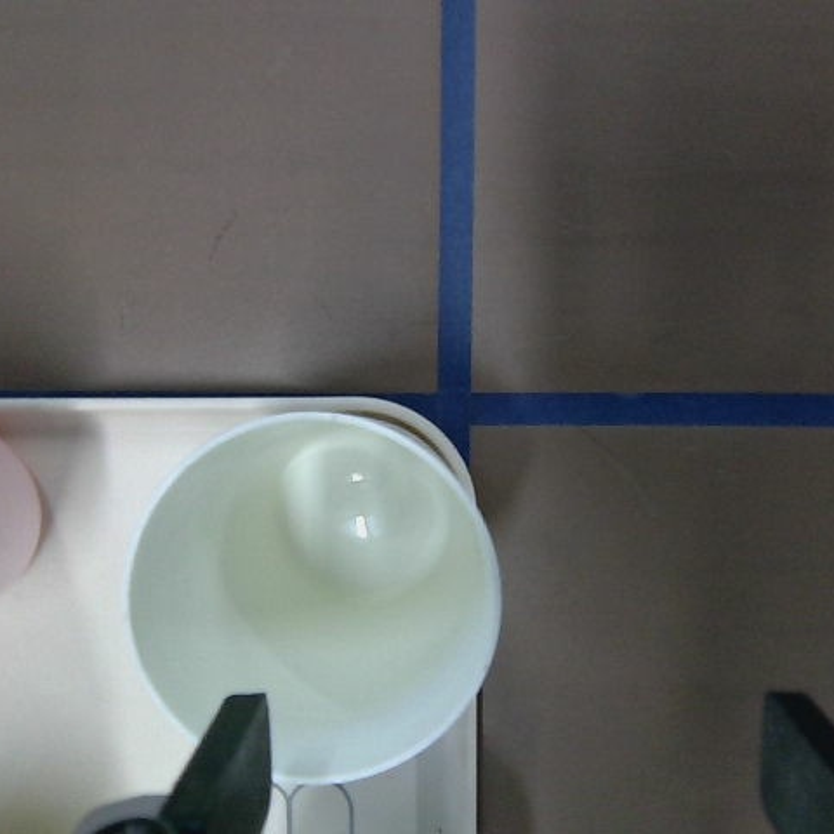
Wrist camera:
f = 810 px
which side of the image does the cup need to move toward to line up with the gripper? Right
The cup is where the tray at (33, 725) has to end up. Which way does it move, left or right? Right
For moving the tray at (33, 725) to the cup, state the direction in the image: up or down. Up
